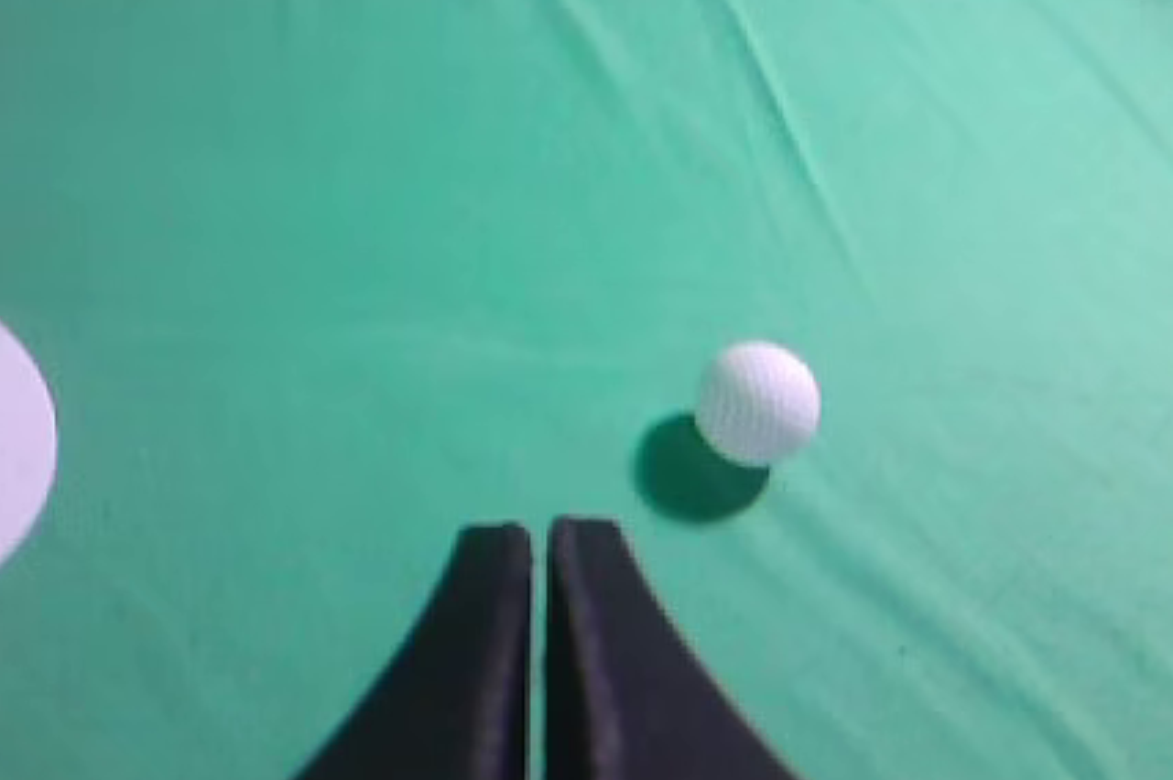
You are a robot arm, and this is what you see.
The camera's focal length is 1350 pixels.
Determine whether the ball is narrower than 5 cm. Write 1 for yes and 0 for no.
1

